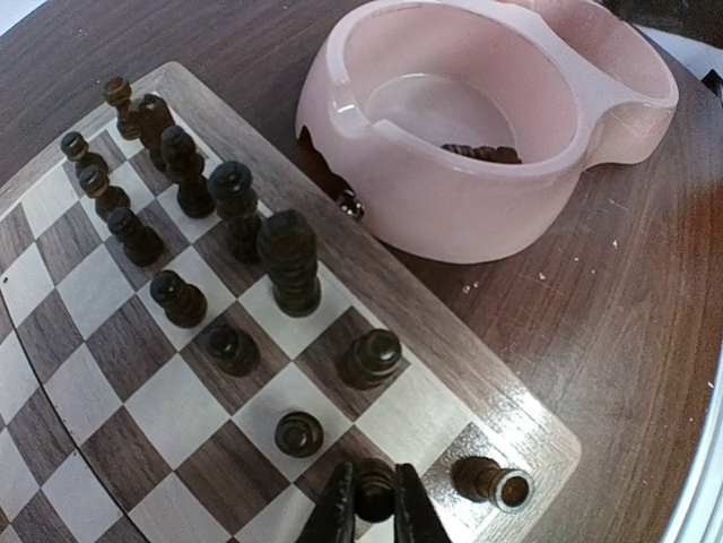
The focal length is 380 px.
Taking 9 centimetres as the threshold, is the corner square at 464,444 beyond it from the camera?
yes
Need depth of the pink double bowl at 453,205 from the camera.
14.8 centimetres
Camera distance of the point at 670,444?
15.9 centimetres
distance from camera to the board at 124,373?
11.8 centimetres
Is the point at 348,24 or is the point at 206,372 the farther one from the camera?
the point at 348,24
